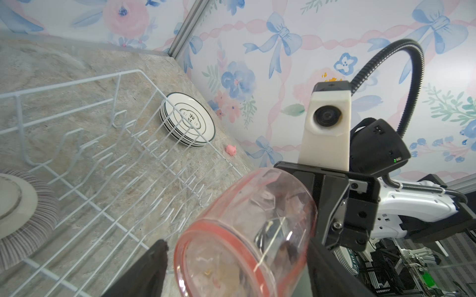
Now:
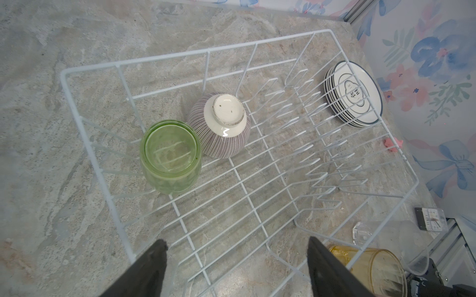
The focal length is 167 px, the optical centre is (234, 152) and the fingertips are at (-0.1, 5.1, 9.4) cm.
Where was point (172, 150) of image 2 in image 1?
out of view
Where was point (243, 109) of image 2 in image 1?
[26, 185]
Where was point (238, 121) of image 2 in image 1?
[13, 208]
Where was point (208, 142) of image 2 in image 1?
out of view
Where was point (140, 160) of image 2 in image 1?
out of view
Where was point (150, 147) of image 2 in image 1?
out of view
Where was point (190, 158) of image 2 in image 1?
out of view
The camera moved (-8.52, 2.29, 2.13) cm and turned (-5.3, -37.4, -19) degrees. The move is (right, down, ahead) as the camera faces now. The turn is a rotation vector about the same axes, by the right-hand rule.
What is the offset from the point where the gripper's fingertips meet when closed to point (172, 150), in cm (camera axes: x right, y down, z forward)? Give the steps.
Match in image 1: out of view, so can't triangulate
Depth by eye: about 18.0 cm
Right of the camera = (x - centre x) * depth / focal length = (172 - 234) * 18.0 / 167 = -6.7 cm
Down from the camera = (y - centre y) * depth / focal length = (150 - 152) * 18.0 / 167 = -0.2 cm
Offset = (right, down, depth) - fingertips = (-6.7, -0.2, 18.0) - (-0.1, 5.1, 9.4) = (-6.6, -5.3, 8.6) cm
Between the fingers? no
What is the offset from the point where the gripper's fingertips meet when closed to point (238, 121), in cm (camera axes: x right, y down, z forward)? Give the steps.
Match in image 1: (13, 208)
Lens distortion: small
With the camera's turn undone = (13, 208) rotated by (5.3, 37.4, 19) degrees = (186, 141)
Parallax in x = 186 - 238 = -52 px
Pixels from centre = 186 - 234 = -48 px
Depth = (focal length * move right - pixels from centre * move ahead) / parallax = (167 * (-8.52) - (-48) * 2.13) / (-52) = (-1422.84 - (-102.24)) / (-52) = -1320.6 / (-52) = 25.4 cm
Right of the camera: about 0.7 cm
Down from the camera: about -4.3 cm
Offset = (right, down, depth) - fingertips = (0.7, -4.3, 25.4) - (-0.1, 5.1, 9.4) = (0.8, -9.4, 16.0) cm
Between the fingers? no
